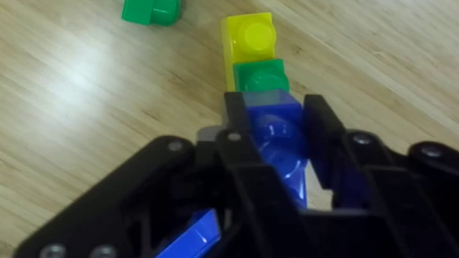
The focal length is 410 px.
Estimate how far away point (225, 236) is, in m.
0.090
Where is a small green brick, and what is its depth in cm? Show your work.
Position in the image: (261, 76)
Edges: (234, 75), (285, 75)
Apparent size = 285 - 234 = 51 px
Actual size ≈ 3.4 cm
Depth = focal length × actual size / apparent size = 410 × 3.4 / 51 = 27.3 cm
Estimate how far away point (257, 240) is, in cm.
7.6
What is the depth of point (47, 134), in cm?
32.2
